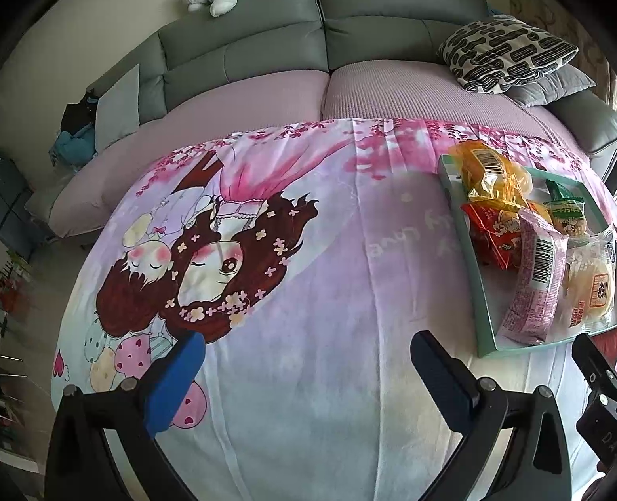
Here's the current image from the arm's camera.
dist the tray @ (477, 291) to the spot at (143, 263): 0.375 m
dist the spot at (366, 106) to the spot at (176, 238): 0.433 m
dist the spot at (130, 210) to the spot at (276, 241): 0.312 m
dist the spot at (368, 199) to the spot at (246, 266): 0.150 m
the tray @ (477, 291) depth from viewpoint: 0.160 m
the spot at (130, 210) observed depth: 0.353 m
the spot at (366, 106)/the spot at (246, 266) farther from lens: the spot at (366, 106)
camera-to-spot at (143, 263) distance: 0.272 m
